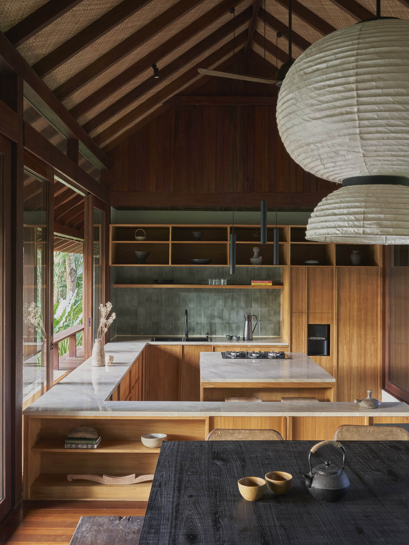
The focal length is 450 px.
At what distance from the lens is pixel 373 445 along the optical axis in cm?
220

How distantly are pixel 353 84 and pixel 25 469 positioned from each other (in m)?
3.11

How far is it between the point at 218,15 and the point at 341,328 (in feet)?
12.9

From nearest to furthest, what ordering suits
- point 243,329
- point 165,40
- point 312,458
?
point 312,458 < point 165,40 < point 243,329

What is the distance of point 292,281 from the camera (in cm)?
584

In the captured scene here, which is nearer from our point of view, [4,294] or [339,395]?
[4,294]

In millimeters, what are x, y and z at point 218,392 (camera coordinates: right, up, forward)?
(130, -1115, 4184)

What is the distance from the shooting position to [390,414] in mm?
3025

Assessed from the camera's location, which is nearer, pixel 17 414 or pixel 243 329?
pixel 17 414

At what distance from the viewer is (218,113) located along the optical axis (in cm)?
596

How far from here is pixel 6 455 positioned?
2742 millimetres

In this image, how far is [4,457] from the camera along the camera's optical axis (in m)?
2.72

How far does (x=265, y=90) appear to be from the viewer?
5848 mm

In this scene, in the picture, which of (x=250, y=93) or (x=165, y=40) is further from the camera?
(x=250, y=93)

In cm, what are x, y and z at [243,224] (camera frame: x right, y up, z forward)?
(54, 66, 621)

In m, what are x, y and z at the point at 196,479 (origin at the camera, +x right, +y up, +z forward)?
(-0.03, -0.81, 1.77)

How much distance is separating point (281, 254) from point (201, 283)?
3.91ft

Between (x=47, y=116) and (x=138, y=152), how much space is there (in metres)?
2.38

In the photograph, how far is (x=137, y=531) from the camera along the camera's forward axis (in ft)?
6.50

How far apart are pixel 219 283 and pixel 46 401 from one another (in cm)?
328

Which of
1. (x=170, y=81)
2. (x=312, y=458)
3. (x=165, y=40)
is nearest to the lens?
(x=312, y=458)

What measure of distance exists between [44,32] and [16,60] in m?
0.28

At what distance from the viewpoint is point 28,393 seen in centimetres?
321
